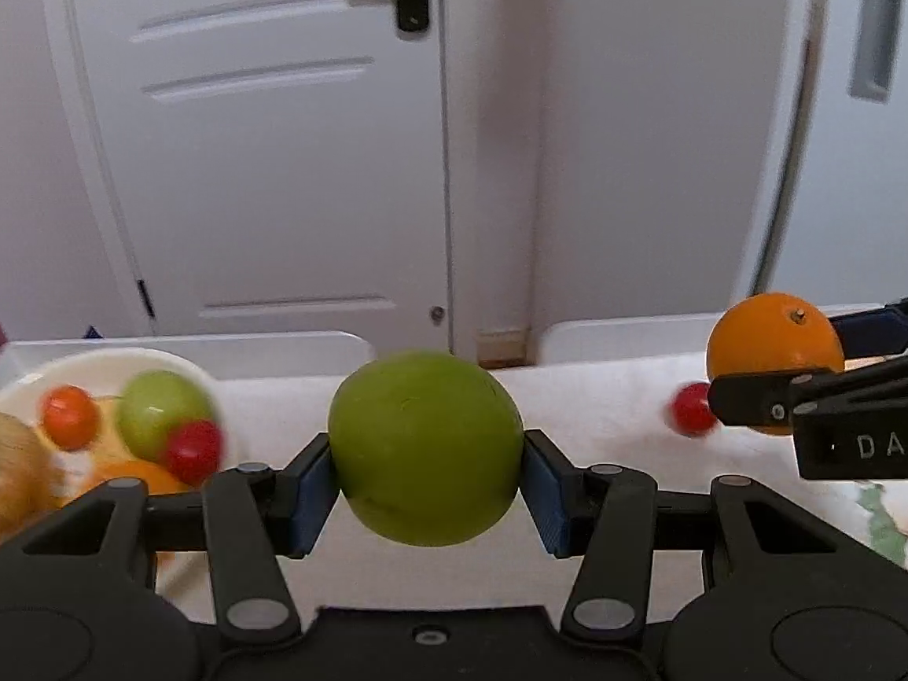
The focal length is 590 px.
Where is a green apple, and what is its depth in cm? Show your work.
Pixel: (424, 428)
Edges: (425, 351), (425, 545)
Size in pixels = 545 − 351 = 194 px
Actual size ≈ 4.5 cm
Depth = focal length × actual size / size in pixels = 590 × 4.5 / 194 = 13.7 cm
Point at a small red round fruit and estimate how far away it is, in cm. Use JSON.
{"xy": [690, 414], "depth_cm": 31.1}
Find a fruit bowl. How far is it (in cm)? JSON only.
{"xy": [101, 372], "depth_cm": 33.8}
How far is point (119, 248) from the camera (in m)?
1.26
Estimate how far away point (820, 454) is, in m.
0.11
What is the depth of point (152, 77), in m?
1.04
